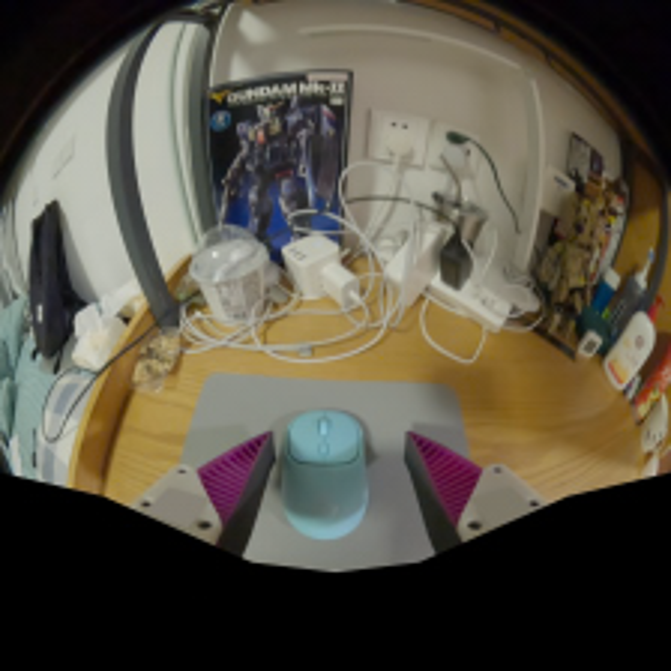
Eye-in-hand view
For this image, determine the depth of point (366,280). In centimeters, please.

Roughly 38.0 centimetres.

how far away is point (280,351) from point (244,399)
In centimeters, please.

Roughly 6.9 centimetres.

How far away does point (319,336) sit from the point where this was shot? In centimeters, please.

Roughly 30.1 centimetres.

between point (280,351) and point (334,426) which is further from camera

Point (280,351).

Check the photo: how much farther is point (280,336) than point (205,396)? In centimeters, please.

Roughly 6.0 centimetres.

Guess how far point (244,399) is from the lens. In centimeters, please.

Roughly 24.1 centimetres.

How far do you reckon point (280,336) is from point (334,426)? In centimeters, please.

Roughly 14.1 centimetres.

